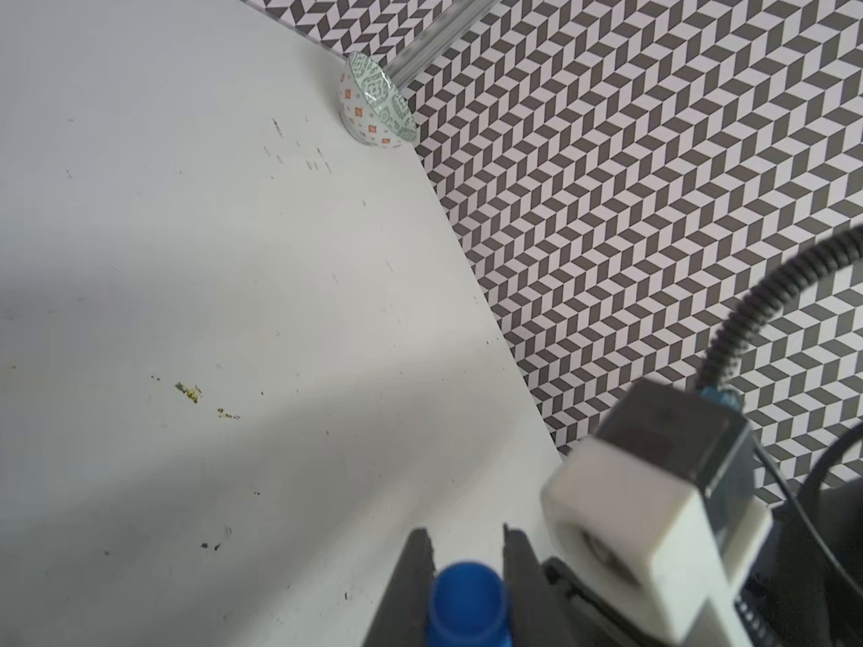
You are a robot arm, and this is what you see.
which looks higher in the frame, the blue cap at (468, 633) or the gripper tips In the frame, the gripper tips appear higher than the blue cap at (468, 633).
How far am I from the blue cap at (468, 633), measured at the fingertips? The gap between the jaw tips and the blue cap at (468, 633) is about 2.4 cm.
